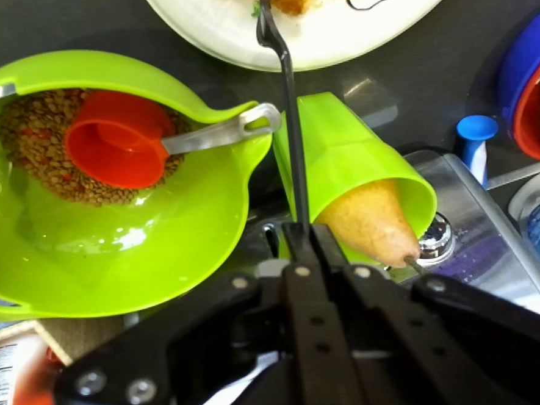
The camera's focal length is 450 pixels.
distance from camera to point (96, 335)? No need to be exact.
~38cm.
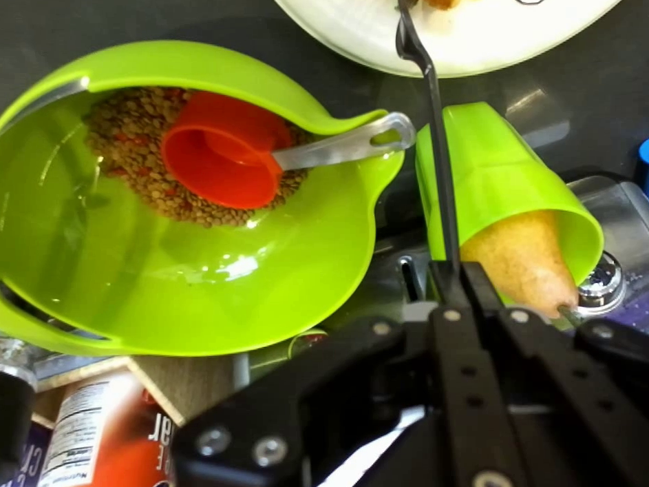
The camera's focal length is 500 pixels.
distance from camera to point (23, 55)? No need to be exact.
~27cm.
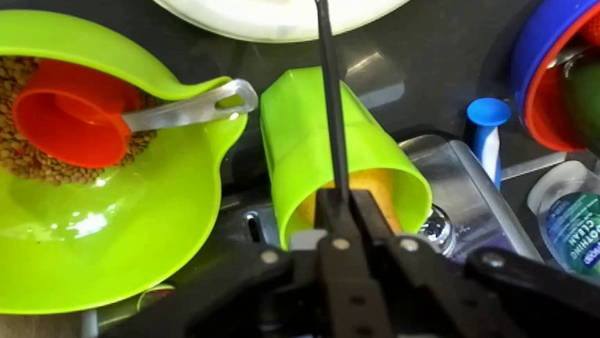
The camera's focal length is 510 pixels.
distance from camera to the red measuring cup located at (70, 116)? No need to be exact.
~29cm.
